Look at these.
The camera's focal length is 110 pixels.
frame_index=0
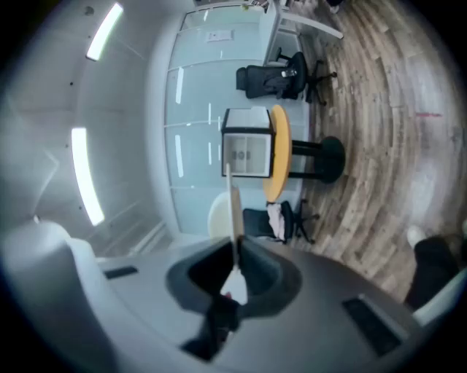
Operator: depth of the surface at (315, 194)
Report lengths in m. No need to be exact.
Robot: 1.3 m
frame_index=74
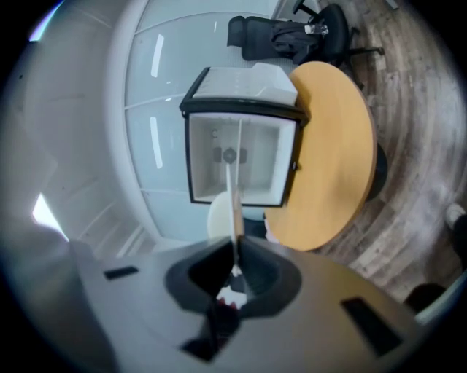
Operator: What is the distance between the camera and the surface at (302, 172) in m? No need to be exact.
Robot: 0.4 m
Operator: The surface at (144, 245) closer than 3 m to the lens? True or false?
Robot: true
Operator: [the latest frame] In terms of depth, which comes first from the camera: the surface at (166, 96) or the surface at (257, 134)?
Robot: the surface at (257, 134)
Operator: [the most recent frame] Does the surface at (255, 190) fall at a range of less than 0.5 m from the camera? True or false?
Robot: false
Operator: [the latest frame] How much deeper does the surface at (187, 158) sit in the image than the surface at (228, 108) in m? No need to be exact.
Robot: 0.1 m
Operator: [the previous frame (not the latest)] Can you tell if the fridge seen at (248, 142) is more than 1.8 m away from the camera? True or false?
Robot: false
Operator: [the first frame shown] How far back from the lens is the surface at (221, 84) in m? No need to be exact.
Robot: 1.3 m
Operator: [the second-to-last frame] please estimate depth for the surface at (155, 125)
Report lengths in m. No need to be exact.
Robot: 1.5 m
